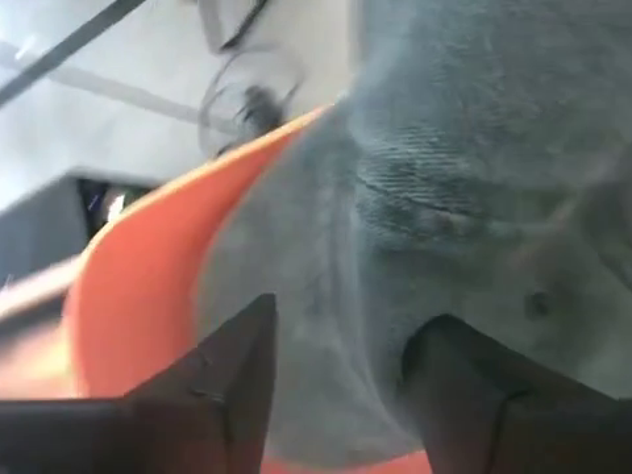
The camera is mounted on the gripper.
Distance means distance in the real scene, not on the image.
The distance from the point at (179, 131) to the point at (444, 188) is 129.8 cm.
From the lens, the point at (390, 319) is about 9.5 cm away.
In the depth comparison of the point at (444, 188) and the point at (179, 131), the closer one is the point at (444, 188).
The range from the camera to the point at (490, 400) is 6.5 cm.
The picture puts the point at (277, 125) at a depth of 115.4 cm.
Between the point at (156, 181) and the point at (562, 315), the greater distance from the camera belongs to the point at (156, 181).
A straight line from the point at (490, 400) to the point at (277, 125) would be 114.4 cm long.
